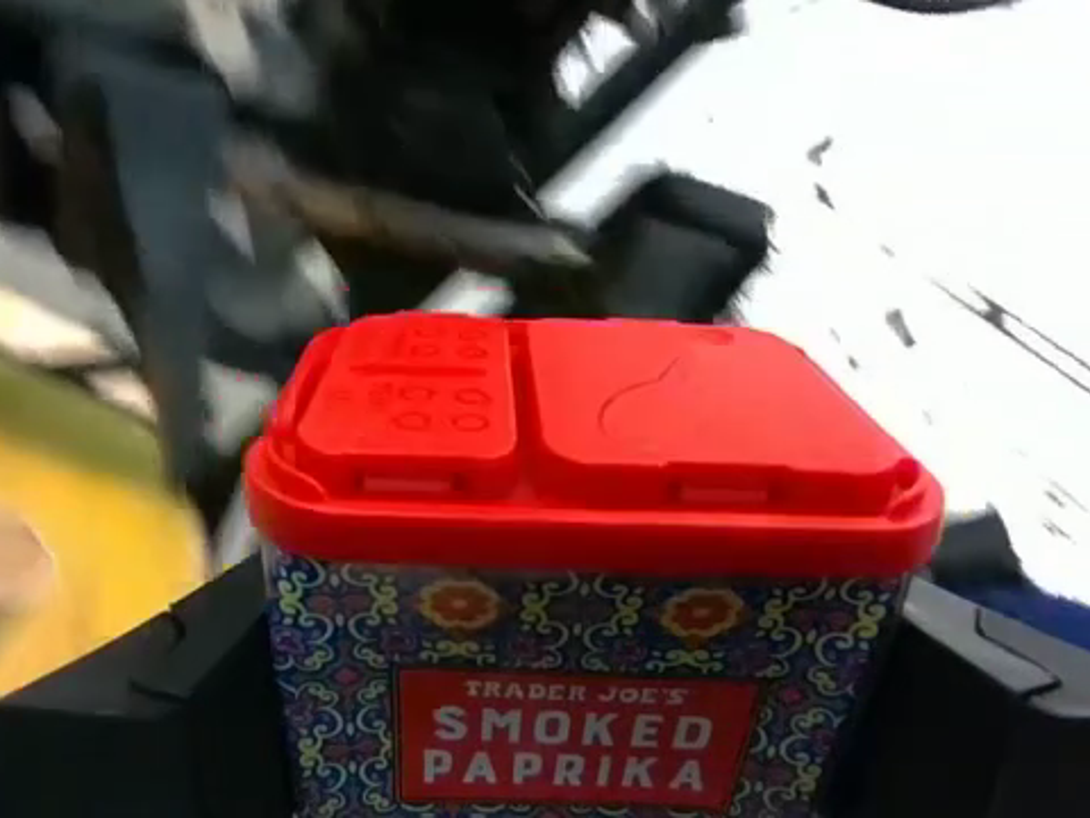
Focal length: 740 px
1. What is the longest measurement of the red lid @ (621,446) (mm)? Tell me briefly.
Probably 59mm.
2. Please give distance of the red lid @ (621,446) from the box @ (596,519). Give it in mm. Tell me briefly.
Somewhere around 7mm.
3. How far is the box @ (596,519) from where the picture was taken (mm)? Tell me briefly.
The depth is 64mm.
